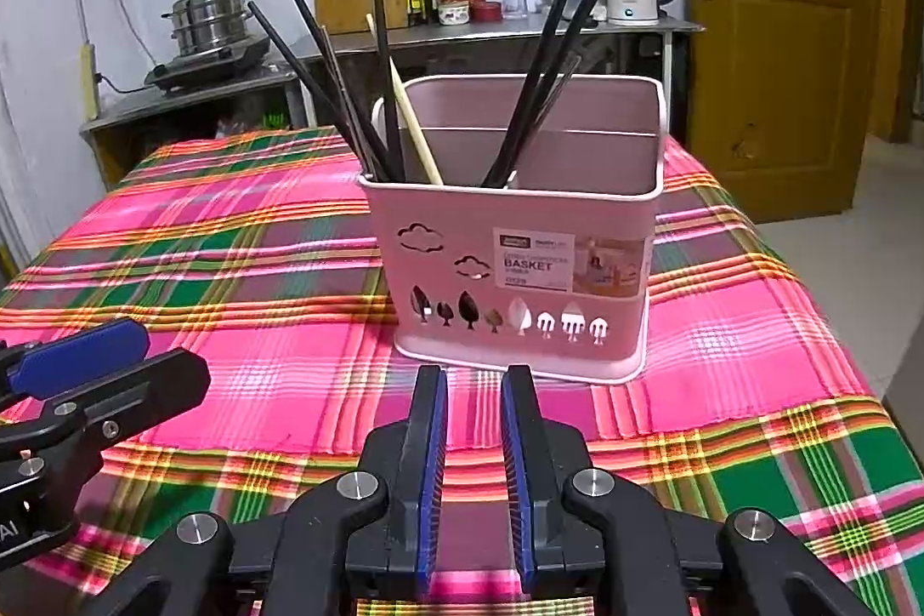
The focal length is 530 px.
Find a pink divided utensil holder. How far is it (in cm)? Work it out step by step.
Pixel: (531, 273)
Edge pixels: (368, 203), (653, 233)
Size in pixels = √((653 − 368)² + (233 − 203)²) = 287 px
Physical size ≈ 13.7 cm
Depth = focal length × physical size / size in pixels = 530 × 13.7 / 287 = 25.3 cm
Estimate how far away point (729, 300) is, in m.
0.299
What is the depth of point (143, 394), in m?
0.121
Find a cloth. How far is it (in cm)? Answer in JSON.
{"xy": [243, 250], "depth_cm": 42.5}
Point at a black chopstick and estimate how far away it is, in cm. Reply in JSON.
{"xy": [385, 54], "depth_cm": 26.8}
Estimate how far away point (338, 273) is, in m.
0.384
